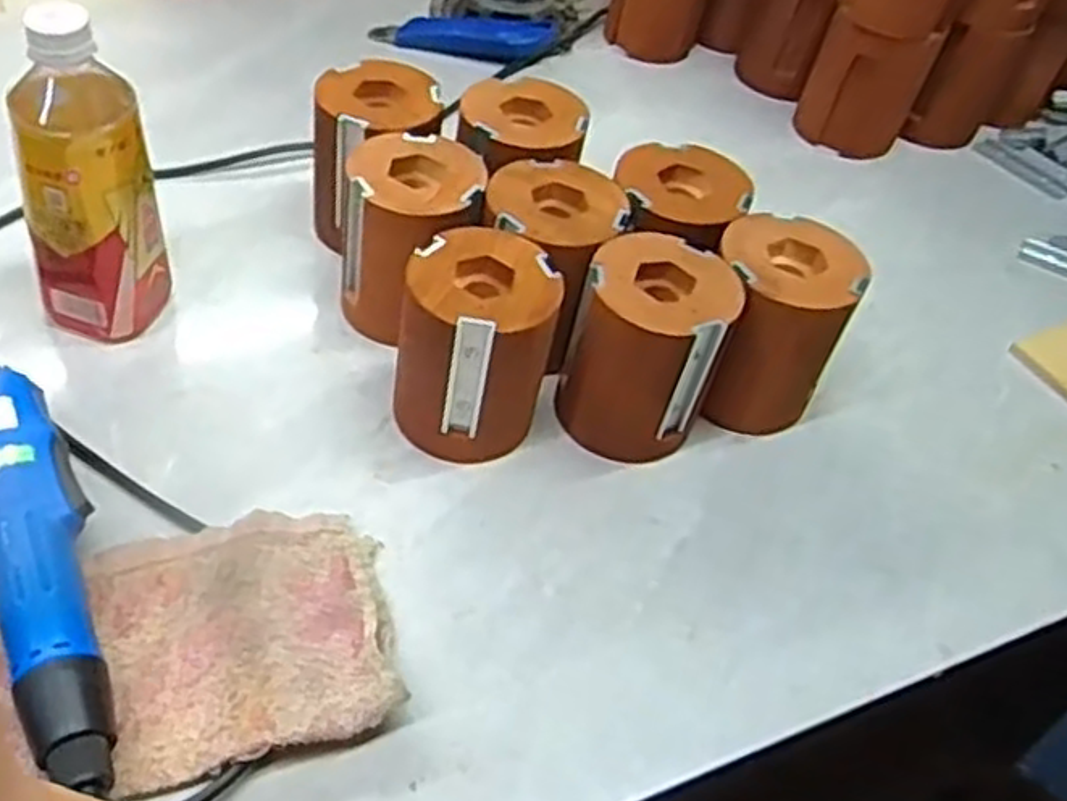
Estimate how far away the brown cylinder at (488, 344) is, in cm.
53.6
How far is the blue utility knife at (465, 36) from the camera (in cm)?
84.2
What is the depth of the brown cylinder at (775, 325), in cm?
56.7
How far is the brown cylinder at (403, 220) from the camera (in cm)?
59.4
